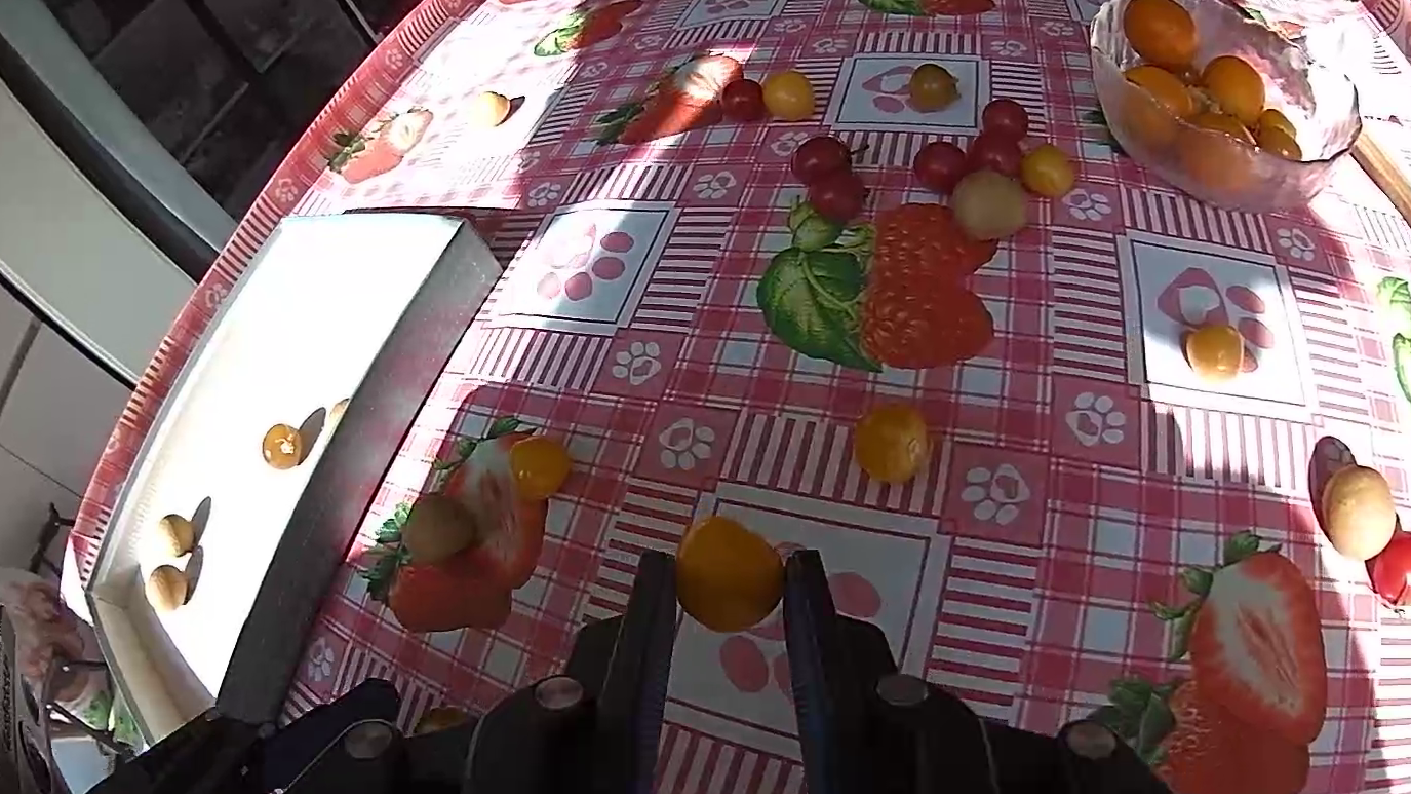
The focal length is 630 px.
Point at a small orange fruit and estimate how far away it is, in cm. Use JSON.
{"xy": [729, 573], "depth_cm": 11.5}
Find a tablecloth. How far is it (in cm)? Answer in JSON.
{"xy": [1029, 432], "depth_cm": 16.9}
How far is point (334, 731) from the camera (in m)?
0.150
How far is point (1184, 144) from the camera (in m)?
0.160
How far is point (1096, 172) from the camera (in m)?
0.207
